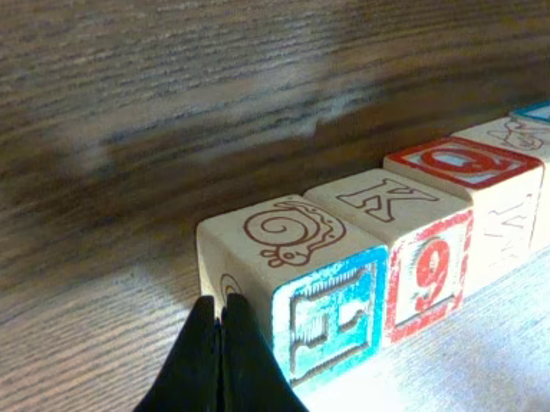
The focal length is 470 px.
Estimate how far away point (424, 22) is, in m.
0.130
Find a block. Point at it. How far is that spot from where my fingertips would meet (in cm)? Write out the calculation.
Where the fingertips would meet: pixel (221, 319), depth ≈ 9.5 cm
Block: pixel (414, 217), depth ≈ 10.8 cm
Forward = object depth − fingertip depth = 10.8 − 9.5 = 1.3 cm
Right of the fingertips ≈ 4.5 cm
Down from the fingertips ≈ -1.9 cm
Total distance = √(forward² + right² + down²) = √(1.3² + 4.5² + (-1.9)²) = 5.1 cm
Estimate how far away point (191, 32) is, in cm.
9.7
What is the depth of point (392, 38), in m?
0.125
